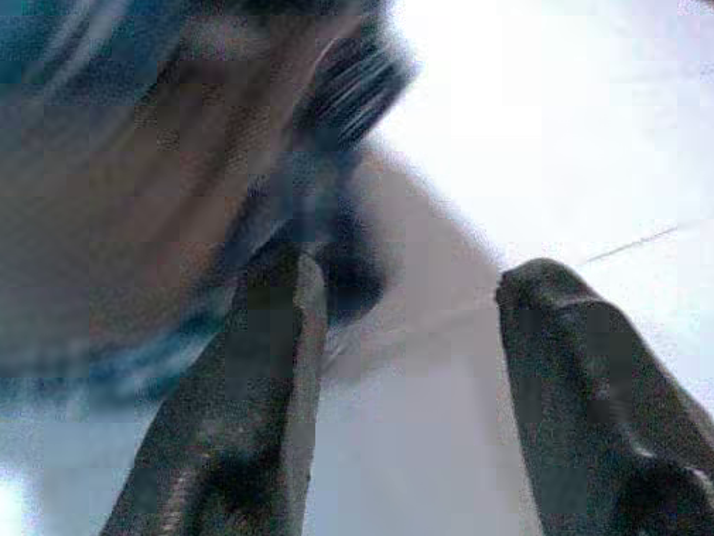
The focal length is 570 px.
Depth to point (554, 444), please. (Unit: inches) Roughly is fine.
3
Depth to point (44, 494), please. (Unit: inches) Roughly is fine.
5
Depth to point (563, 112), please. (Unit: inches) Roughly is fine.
13
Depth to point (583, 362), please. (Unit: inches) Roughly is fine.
3
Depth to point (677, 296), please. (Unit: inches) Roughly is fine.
10
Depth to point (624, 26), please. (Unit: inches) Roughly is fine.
18
